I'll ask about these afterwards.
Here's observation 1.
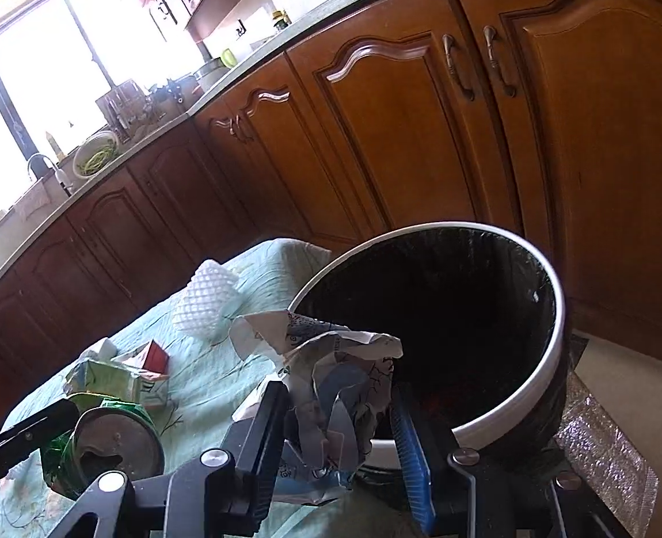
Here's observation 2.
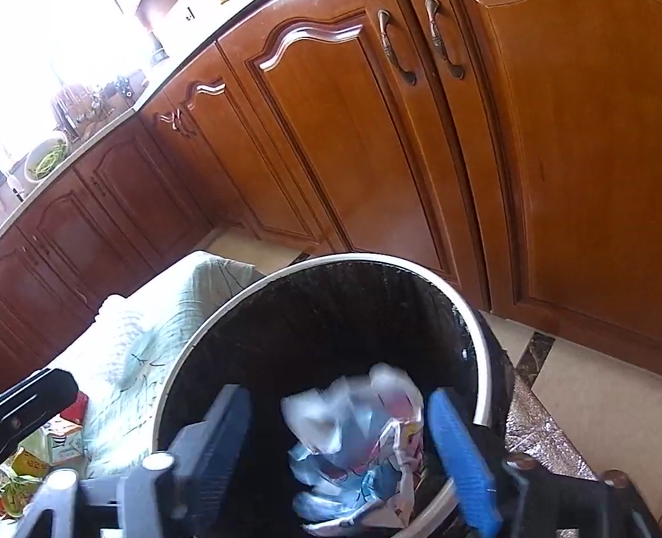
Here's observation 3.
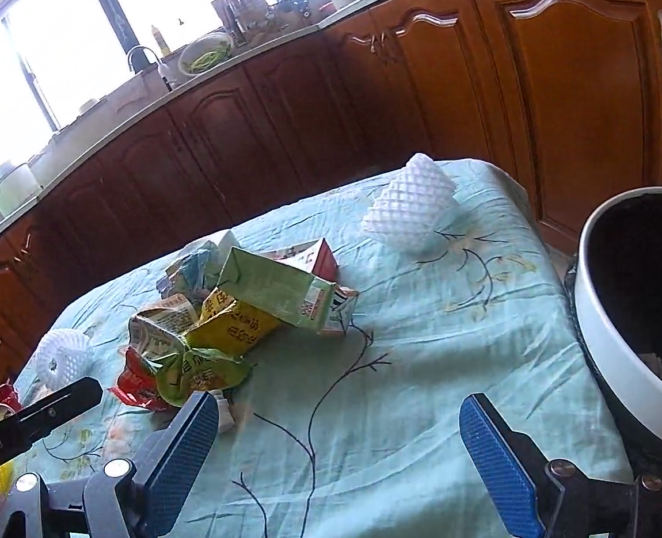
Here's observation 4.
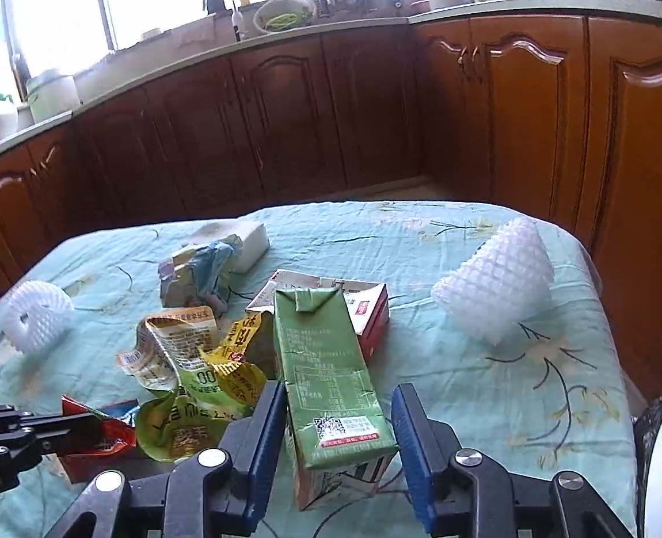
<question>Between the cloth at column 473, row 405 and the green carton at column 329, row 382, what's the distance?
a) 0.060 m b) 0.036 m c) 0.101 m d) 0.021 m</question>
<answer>c)</answer>
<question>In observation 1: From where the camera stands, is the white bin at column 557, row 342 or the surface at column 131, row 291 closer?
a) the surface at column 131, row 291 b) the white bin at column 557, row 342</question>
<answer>b)</answer>
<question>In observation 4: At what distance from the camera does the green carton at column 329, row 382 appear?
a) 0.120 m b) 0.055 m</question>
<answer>a)</answer>
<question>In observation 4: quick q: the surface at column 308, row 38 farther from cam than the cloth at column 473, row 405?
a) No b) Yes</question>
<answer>b)</answer>
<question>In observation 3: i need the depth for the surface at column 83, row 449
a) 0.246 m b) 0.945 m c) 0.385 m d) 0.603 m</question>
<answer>a)</answer>
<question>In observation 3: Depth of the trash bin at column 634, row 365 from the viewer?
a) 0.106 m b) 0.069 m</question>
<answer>a)</answer>
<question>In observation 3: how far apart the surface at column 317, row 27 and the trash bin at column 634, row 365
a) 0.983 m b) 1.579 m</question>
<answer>b)</answer>
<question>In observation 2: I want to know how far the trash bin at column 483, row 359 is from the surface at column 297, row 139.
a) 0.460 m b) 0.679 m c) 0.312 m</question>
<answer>b)</answer>
